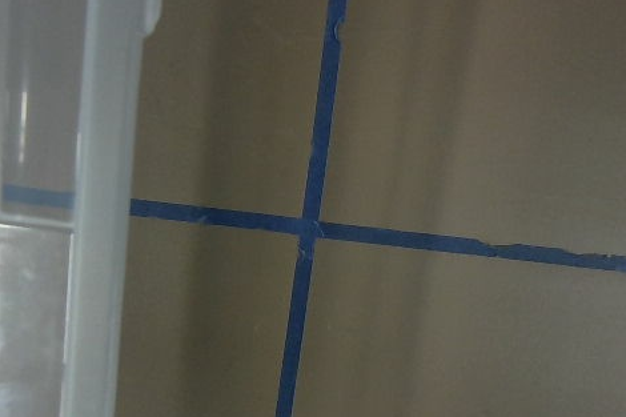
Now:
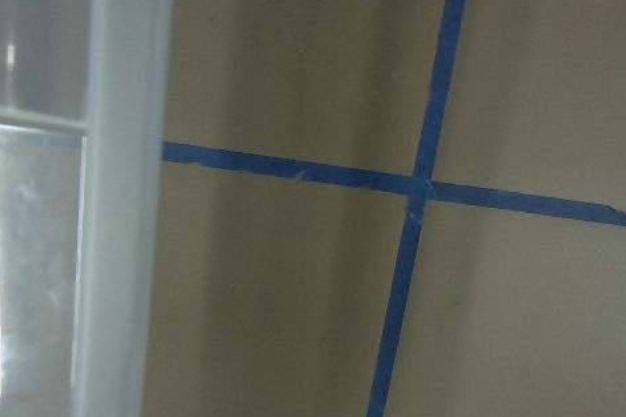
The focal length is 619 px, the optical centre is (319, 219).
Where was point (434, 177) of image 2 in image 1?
[321, 219]
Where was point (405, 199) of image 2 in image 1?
[296, 238]
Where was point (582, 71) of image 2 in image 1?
[442, 125]
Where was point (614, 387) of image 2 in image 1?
[495, 401]
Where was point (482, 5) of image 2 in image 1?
[352, 72]
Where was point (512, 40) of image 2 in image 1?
[380, 100]
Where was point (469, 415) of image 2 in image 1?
out of view
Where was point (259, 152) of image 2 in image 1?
[165, 200]
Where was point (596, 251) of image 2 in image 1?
[467, 280]
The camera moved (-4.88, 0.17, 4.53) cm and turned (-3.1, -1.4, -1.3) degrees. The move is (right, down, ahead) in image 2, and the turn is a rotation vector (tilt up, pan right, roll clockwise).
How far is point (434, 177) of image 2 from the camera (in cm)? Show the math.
Match in image 1: (321, 219)
Lens distortion: small
With the camera's turn undone = (321, 219) rotated by (3.1, 1.4, 1.3) degrees = (337, 186)
Parallax in x = 337 - 434 = -97 px
Pixels from centre = 337 - 319 = 18 px
Depth = (focal length * move right - pixels from centre * move ahead) / parallax = (619 * (-4.88) - 18 * 4.53) / (-97) = (-3020.72 - 81.54) / (-97) = -3102.26 / (-97) = 32.0 cm
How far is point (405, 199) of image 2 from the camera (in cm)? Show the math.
Match in image 1: (296, 238)
Lens distortion: small
With the camera's turn undone = (296, 238) rotated by (3.1, 1.4, 1.3) degrees = (311, 204)
Parallax in x = 311 - 405 = -94 px
Pixels from centre = 311 - 319 = -8 px
Depth = (focal length * move right - pixels from centre * move ahead) / parallax = (619 * (-4.88) - (-8) * 4.53) / (-94) = (-3020.72 - (-36.24)) / (-94) = -2984.48 / (-94) = 31.7 cm
